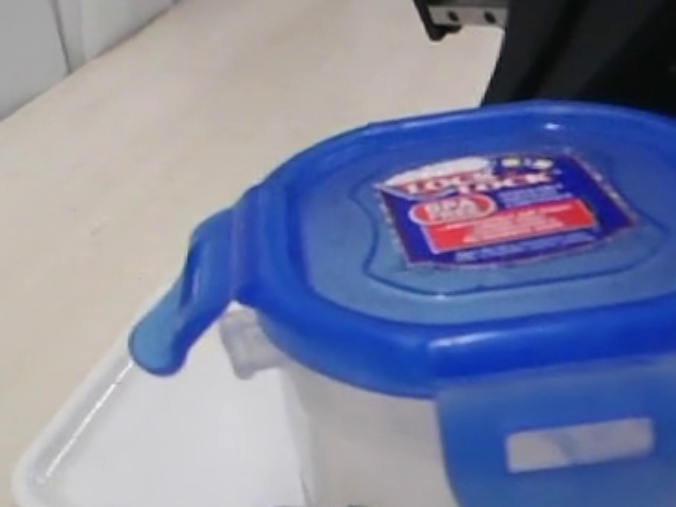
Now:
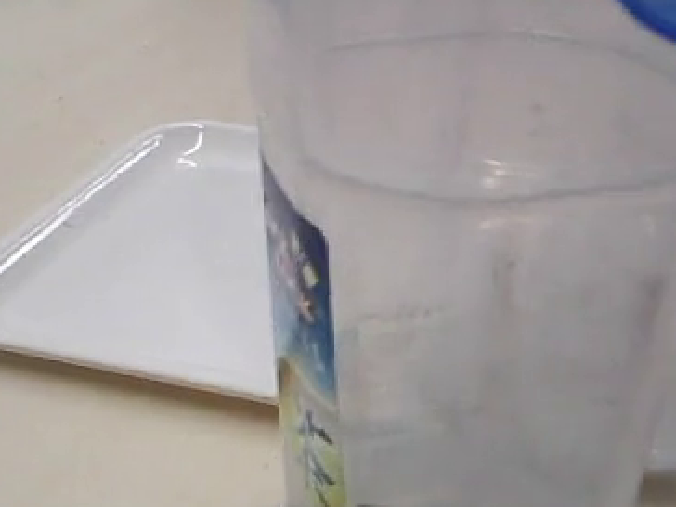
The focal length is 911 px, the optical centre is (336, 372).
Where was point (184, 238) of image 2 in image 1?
[220, 388]
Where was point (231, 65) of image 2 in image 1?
[244, 180]
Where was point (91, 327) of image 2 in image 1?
[146, 497]
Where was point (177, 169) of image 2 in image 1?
hidden
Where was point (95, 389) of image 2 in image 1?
out of view
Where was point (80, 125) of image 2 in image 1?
[112, 264]
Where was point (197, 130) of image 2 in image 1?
hidden
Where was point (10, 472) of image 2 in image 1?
out of view
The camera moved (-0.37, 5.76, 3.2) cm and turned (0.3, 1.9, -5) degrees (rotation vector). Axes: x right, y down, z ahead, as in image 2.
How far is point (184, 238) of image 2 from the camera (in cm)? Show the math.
In image 1: (220, 388)
Lens distortion: small
Corrected for the turn = (220, 388) rotated by (-0.3, -1.9, 5) degrees = (188, 381)
Disparity in y = 381 − 238 = 143 px
Pixels from centre = 381 − 372 = 9 px
Depth = (focal length × move down − pixels from centre × move ahead) ÷ disparity = (911 × 5.76 − 9 × 3.2) ÷ 143 = (5247.36 − 28.8) ÷ 143 = 5218.56 ÷ 143 = 36.5 cm
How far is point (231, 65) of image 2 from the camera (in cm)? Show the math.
In image 1: (244, 180)
Lens distortion: small
Corrected for the turn = (244, 180) rotated by (-0.3, -1.9, 5) degrees = (230, 176)
Disparity in y = 176 − 65 = 111 px
Pixels from centre = 176 − 372 = -196 px
Depth = (focal length × move down − pixels from centre × move ahead) ÷ disparity = (911 × 5.76 − (-196) × 3.2) ÷ 111 = (5247.36 − (-627.2)) ÷ 111 = 5874.56 ÷ 111 = 52.9 cm
